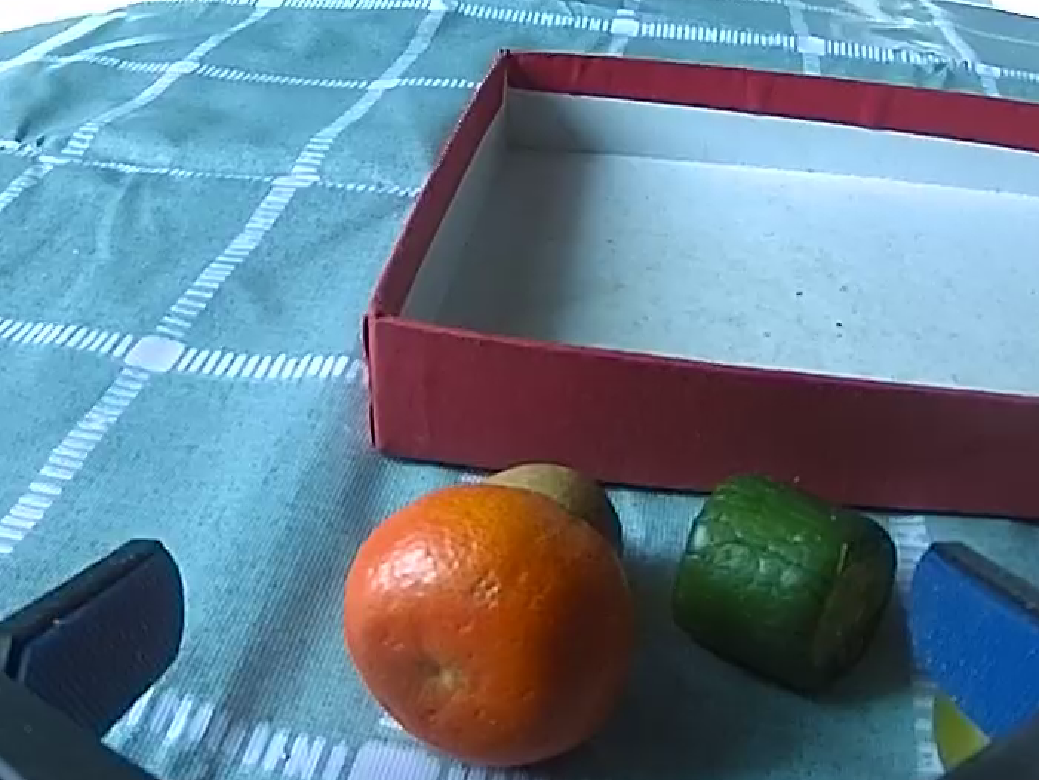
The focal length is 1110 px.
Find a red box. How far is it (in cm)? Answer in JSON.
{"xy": [651, 270], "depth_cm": 30.7}
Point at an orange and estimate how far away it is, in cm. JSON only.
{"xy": [486, 611], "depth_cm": 14.8}
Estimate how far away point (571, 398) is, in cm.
21.4
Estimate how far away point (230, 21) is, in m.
0.51
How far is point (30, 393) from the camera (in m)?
0.24
